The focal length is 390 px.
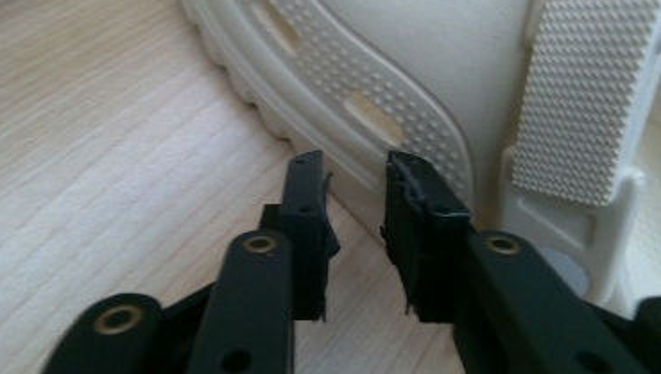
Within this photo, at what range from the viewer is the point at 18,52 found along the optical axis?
11.0 cm

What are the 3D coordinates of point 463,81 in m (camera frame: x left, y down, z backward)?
(-0.026, -0.021, -0.076)

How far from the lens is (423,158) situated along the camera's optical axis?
0.088 meters

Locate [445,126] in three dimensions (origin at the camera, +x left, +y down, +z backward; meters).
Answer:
(-0.024, -0.013, -0.081)

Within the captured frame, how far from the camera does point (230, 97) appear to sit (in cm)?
12.8

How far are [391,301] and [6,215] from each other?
117 millimetres

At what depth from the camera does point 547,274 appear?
0.063m

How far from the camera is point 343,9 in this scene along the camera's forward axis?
0.079 m

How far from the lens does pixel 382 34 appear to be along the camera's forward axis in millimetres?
78

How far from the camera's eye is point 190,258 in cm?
11.4

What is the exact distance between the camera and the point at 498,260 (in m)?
0.066

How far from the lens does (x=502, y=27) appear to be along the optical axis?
0.069m

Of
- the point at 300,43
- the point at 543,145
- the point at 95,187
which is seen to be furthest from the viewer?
the point at 95,187

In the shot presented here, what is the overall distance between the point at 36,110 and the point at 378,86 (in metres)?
0.099

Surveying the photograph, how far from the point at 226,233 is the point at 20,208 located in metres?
0.056

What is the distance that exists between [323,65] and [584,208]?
58 millimetres

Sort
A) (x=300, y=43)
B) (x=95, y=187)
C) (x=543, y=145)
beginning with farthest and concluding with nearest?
(x=95, y=187) > (x=300, y=43) > (x=543, y=145)

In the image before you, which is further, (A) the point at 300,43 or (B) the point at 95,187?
(B) the point at 95,187

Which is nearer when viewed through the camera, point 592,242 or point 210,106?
point 592,242

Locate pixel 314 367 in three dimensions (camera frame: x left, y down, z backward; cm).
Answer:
(0.5, 5.5, -11.9)

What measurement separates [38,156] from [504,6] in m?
0.122

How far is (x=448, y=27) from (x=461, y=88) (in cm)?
1.2

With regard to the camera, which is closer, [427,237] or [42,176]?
[427,237]
